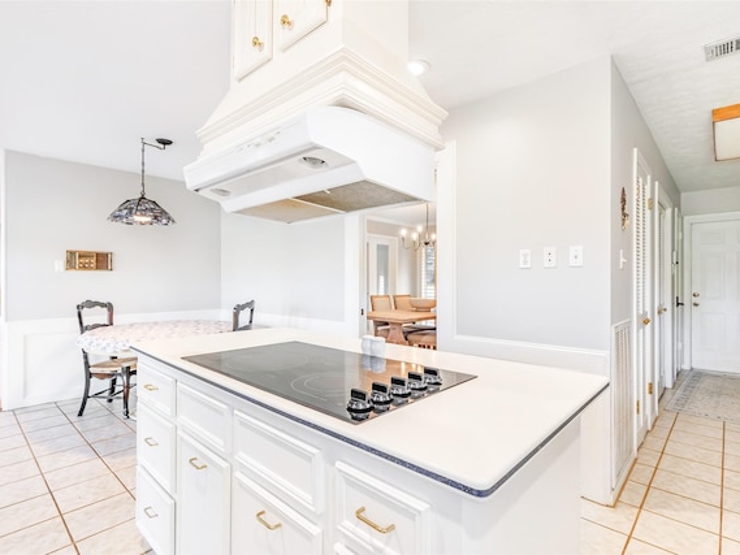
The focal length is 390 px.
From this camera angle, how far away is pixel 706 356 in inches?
201

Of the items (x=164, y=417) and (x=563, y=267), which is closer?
(x=164, y=417)

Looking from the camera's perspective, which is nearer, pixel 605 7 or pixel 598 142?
pixel 605 7

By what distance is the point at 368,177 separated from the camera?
44.4 inches

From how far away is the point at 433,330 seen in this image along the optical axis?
17.5 feet

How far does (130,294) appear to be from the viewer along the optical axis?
165 inches

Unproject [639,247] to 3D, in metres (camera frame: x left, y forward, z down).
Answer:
(-1.76, 2.62, -0.20)

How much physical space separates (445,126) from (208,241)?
342cm

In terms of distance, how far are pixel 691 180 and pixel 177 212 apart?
594 cm

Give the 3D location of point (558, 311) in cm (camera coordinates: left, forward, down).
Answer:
(-105, 223, 19)

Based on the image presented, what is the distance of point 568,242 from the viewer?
7.18 ft

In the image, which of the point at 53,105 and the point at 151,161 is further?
the point at 151,161

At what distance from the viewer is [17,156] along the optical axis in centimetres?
346

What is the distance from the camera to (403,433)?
2.80 ft

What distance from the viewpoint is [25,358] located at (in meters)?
3.51

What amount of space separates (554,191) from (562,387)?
1367 mm

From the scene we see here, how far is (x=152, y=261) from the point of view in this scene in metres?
4.37

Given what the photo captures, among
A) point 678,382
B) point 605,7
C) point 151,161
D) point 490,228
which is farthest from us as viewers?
point 678,382

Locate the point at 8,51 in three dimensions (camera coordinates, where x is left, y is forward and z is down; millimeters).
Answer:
(1884, 1968, -1177)

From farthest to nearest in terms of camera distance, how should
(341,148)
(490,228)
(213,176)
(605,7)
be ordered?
(490,228)
(605,7)
(213,176)
(341,148)

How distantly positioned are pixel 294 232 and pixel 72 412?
261 centimetres

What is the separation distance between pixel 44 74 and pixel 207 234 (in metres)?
2.74

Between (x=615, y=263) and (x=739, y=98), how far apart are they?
155cm
